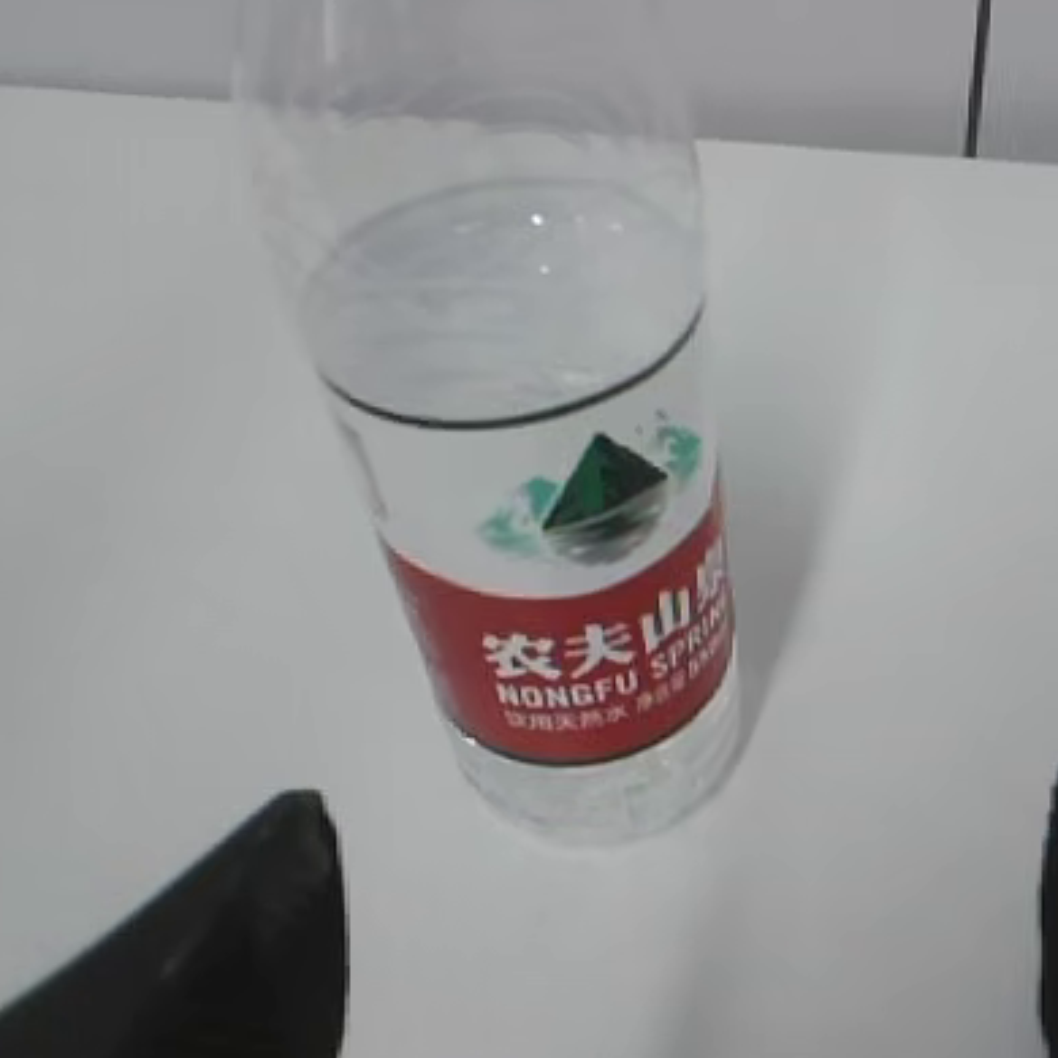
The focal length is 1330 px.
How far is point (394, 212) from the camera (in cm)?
16.4
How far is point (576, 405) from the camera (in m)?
0.187
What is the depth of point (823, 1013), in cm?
25.4
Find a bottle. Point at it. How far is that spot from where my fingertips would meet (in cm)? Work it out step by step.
Where the fingertips would meet: pixel (691, 863), depth ≈ 12.1 cm
Bottle: pixel (527, 413), depth ≈ 18.4 cm
Ahead = object depth - fingertip depth = 18.4 - 12.1 = 6.3 cm
Right of the fingertips ≈ -2.3 cm
Down from the fingertips ≈ -4.9 cm
Distance = √(ahead² + right² + down²) = √(6.3² + (-2.3)² + (-4.9)²) = 8.3 cm
